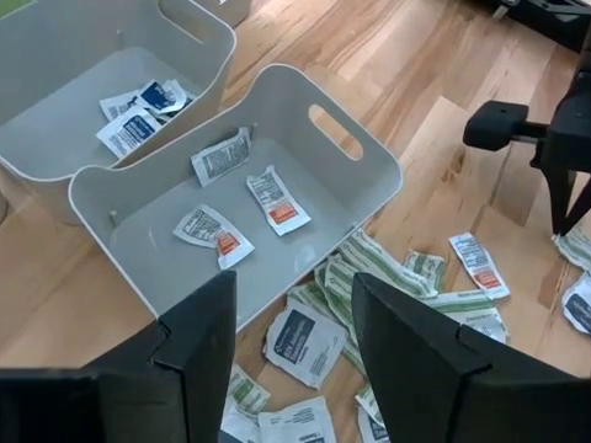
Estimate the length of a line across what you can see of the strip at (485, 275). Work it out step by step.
Real span ~ 6.0 cm
Endpoints: (462, 235), (499, 298)
Span in pixels = sqrt((499 - 462)**2 + (298 - 235)**2) = 73 px
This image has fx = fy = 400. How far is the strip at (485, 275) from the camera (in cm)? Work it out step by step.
Distance = focal length * real span / span in pixels = 400 * 6.0 / 73 = 32.9 cm
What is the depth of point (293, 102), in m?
0.322
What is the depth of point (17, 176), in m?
0.242
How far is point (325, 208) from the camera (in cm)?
34.4
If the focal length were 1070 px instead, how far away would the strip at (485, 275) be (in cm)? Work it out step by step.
Distance = focal length * real span / span in pixels = 1070 * 6.0 / 73 = 87.9 cm
